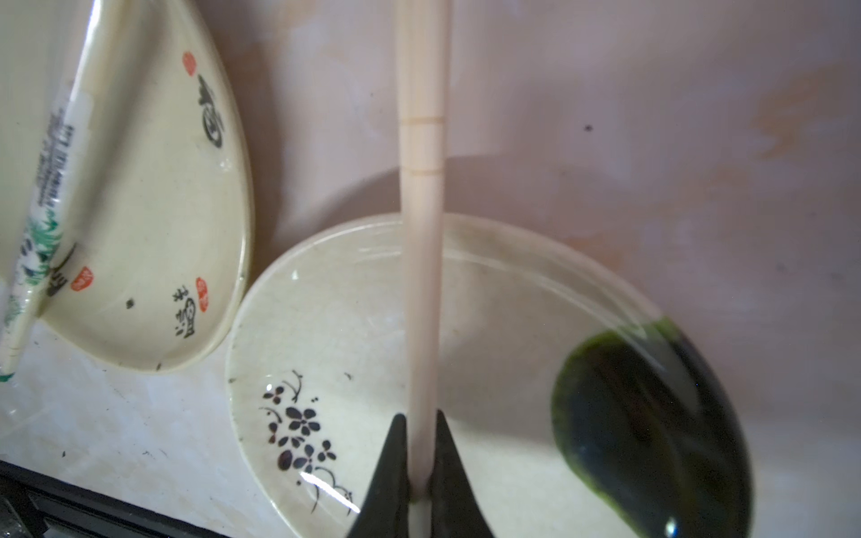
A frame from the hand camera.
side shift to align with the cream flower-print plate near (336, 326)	2.8 centimetres left
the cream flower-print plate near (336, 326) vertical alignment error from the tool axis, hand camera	2.6 centimetres up
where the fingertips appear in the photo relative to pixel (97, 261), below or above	below
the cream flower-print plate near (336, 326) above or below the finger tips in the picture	above
